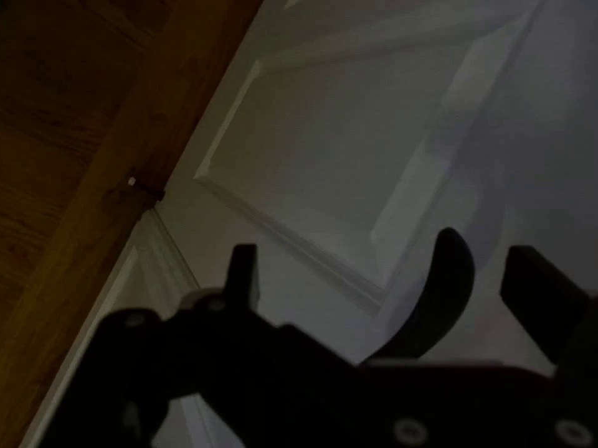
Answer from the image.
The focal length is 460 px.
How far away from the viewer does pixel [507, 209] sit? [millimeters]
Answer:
254 mm.
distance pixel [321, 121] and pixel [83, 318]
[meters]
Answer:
0.825 m.
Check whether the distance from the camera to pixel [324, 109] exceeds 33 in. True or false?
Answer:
False.
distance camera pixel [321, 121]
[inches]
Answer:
19.8 in.
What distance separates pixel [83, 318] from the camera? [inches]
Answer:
41.4 in.
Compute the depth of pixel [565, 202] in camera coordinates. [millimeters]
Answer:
228 mm.
